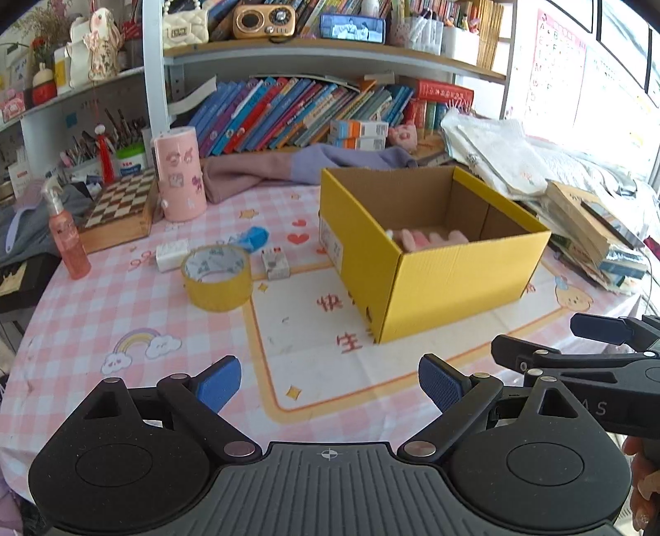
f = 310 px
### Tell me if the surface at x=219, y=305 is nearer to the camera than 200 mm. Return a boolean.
False

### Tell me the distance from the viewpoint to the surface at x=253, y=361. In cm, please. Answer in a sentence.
The estimated depth of the surface at x=253, y=361 from the camera is 30.4 cm.

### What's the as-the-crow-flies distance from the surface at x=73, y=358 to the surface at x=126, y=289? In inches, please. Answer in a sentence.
The real-world distance between the surface at x=73, y=358 and the surface at x=126, y=289 is approximately 5.2 in.

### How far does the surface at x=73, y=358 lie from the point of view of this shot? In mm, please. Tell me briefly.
The surface at x=73, y=358 is at a depth of 273 mm.

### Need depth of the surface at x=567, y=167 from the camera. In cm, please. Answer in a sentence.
The distance between the lens and the surface at x=567, y=167 is 105.2 cm.

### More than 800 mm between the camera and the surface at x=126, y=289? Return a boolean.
False

